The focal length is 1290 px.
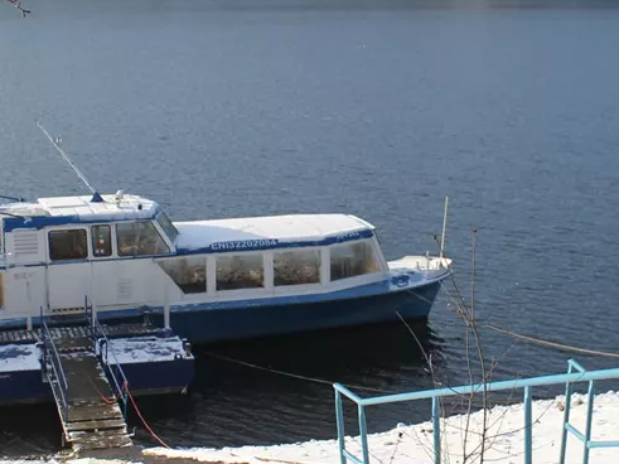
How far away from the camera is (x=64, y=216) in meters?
26.0

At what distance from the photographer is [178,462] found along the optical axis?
16628mm

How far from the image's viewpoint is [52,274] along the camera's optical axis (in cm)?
2607

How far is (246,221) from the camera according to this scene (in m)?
28.5

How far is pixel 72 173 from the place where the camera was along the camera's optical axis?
3882 cm

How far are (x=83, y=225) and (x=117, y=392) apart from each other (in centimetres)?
395

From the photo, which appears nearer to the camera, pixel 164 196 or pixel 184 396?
pixel 184 396

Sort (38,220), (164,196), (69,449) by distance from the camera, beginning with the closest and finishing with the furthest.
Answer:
(69,449)
(38,220)
(164,196)

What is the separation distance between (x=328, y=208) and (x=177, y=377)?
12.1 m

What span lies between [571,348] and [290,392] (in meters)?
5.45

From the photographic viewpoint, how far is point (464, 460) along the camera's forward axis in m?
6.33

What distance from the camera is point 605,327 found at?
25753 millimetres

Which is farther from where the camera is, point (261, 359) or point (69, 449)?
point (261, 359)

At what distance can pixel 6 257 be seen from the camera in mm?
25806

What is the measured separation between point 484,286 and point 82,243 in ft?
28.6

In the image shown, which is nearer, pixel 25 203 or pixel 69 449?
pixel 69 449

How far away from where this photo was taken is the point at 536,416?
57.4 ft

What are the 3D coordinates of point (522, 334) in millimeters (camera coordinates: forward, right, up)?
(25409, 4218, -2035)

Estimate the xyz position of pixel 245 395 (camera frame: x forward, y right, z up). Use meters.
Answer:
(24.86, -1.21, -3.11)

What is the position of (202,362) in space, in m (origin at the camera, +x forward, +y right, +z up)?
(26.64, -2.17, -2.66)

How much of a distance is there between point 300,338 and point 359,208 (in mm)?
8271

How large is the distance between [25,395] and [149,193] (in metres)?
14.0

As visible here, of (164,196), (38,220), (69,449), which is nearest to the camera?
(69,449)
